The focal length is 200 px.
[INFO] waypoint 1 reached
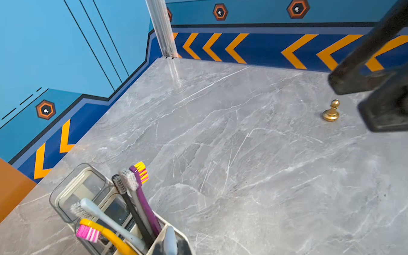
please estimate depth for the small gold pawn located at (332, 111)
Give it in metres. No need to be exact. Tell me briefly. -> Looks like 0.43 metres.
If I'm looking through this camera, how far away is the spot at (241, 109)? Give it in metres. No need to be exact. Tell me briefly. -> 0.49 metres or so.
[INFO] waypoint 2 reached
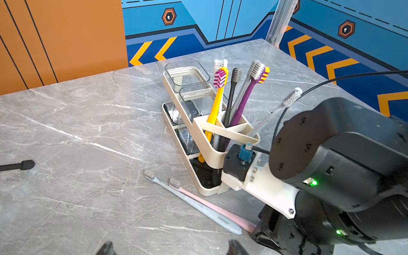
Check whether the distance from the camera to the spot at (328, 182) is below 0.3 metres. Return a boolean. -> true
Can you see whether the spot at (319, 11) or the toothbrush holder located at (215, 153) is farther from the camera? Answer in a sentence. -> The spot at (319, 11) lies farther out.
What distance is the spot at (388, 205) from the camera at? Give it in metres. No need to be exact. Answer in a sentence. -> The camera is 0.17 metres from the spot at (388, 205).
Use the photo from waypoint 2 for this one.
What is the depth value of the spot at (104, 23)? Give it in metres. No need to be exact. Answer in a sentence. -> I'd estimate 0.49 metres.
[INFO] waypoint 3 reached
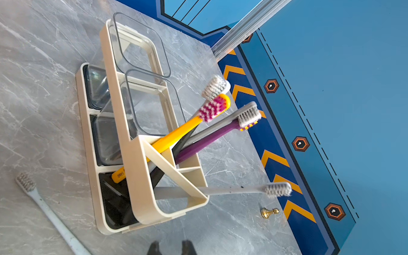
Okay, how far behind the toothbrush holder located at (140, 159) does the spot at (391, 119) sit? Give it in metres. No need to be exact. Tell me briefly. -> Close to 0.40 metres.
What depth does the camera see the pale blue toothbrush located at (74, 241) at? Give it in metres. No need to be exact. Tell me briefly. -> Around 0.19 metres.
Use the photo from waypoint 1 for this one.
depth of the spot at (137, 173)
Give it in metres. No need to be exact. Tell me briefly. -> Looks like 0.19 metres.
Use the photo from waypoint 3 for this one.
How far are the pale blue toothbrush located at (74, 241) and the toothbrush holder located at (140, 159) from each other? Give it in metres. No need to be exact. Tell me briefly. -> 0.11 metres
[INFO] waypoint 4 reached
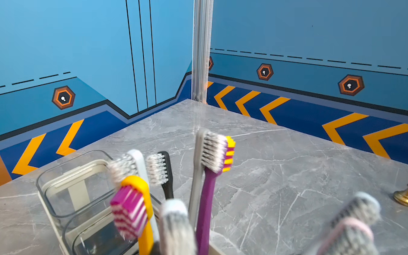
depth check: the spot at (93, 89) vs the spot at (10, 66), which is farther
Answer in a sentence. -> The spot at (93, 89) lies farther out.
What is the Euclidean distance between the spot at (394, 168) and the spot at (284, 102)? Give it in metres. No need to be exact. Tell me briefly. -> approx 0.27 metres
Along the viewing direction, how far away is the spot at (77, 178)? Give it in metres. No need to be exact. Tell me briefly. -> 0.20 metres from the camera.
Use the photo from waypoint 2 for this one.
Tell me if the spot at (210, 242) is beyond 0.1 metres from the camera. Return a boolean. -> true
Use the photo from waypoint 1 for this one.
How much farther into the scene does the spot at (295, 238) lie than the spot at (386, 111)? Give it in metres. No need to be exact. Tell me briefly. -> Just about 0.21 metres.
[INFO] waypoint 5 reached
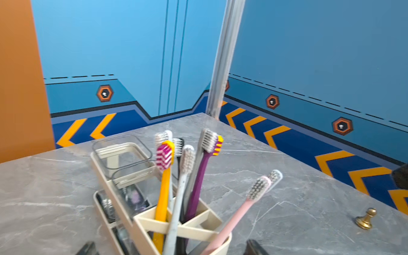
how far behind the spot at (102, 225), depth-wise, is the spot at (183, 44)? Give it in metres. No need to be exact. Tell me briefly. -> by 0.35 metres
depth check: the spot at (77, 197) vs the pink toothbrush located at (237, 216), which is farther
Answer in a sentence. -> The spot at (77, 197) is the farther one.
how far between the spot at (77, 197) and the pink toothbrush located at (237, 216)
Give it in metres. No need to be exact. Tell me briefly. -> ~0.30 metres
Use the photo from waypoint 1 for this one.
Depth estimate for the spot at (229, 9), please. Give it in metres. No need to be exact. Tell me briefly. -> Around 0.60 metres.
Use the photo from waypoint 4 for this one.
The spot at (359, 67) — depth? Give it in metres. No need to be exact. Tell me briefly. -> Roughly 0.52 metres.
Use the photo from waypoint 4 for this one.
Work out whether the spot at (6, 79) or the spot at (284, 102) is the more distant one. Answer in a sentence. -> The spot at (284, 102) sits farther back.
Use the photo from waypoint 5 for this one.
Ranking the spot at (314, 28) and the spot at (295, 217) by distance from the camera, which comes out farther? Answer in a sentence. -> I think the spot at (314, 28).
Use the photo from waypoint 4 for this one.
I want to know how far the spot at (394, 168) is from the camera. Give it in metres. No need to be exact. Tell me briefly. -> About 0.45 metres from the camera.
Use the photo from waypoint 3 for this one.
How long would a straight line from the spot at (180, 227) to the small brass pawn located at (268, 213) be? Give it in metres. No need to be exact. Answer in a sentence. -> That's roughly 0.29 metres.
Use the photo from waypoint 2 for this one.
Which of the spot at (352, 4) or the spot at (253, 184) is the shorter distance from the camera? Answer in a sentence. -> The spot at (253, 184) is the nearer one.
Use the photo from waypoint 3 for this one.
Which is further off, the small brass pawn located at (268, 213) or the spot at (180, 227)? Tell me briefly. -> the small brass pawn located at (268, 213)
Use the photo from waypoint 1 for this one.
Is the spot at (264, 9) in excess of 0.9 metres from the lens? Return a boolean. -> false
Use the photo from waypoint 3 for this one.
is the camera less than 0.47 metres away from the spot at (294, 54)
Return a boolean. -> false
